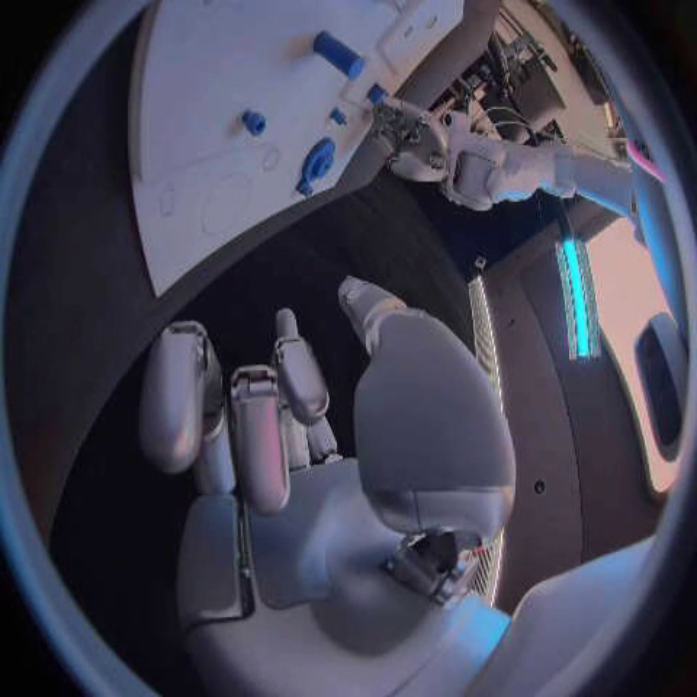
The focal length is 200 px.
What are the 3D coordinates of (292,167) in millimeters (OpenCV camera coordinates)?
(-66, -188, 207)

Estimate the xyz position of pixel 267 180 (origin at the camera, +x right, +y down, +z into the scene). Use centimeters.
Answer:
(-8.9, -15.7, 18.7)

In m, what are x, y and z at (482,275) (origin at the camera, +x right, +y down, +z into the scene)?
(2.251, -0.951, 2.606)

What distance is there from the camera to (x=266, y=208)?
22.9cm

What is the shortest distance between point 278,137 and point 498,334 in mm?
2596

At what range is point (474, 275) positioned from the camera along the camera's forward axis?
2.616 meters

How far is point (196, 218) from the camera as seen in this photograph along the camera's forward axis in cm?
13.0

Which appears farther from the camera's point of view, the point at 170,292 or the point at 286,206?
the point at 286,206

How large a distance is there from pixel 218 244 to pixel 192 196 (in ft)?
0.270

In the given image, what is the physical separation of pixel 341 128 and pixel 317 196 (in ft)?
0.560

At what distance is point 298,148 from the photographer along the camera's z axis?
0.185 metres

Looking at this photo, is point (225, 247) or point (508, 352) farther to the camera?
point (508, 352)

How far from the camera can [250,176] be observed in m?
0.156

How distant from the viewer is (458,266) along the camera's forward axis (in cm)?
261.9

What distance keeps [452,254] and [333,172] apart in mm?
2925

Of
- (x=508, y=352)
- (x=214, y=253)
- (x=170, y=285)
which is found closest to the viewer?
(x=170, y=285)

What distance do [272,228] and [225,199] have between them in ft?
0.558

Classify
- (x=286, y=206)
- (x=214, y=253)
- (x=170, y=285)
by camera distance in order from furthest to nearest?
(x=286, y=206)
(x=214, y=253)
(x=170, y=285)

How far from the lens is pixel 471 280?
8.776ft

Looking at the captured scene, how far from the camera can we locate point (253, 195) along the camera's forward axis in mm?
184

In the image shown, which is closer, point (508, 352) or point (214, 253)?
point (214, 253)

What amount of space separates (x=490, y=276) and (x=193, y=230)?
343.1cm

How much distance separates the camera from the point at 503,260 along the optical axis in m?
2.320
